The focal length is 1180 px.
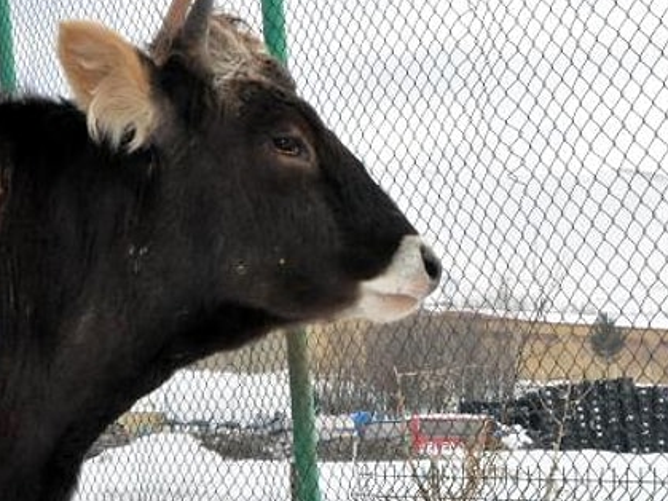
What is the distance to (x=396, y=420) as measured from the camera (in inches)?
236

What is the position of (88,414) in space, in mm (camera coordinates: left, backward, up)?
(626, -3045, -417)

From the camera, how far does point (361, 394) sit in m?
6.13

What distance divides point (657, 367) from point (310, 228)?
94.4 inches

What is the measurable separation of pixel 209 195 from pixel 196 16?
0.49 meters

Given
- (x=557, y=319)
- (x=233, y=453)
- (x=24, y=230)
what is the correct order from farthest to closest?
(x=233, y=453)
(x=557, y=319)
(x=24, y=230)

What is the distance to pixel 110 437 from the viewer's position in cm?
838

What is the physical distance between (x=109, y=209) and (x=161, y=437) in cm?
493

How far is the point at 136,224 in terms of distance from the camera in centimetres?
311

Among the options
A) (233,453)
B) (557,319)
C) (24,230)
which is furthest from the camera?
(233,453)

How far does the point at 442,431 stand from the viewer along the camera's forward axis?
18.7 ft

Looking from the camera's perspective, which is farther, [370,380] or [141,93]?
[370,380]

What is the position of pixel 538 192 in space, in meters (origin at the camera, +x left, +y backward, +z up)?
(-0.91, -5.22, 0.26)

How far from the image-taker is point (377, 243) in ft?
10.4

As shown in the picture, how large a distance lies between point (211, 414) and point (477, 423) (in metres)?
2.30

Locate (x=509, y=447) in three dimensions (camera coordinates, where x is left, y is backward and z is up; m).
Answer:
(-0.83, -5.54, -0.93)

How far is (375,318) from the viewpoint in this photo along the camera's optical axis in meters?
3.26

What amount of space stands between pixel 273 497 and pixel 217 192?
3793 mm

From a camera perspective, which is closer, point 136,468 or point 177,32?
point 177,32

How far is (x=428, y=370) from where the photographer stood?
573cm

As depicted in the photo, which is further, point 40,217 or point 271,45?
point 271,45

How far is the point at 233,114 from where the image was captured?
3.25m

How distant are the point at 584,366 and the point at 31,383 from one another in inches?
118
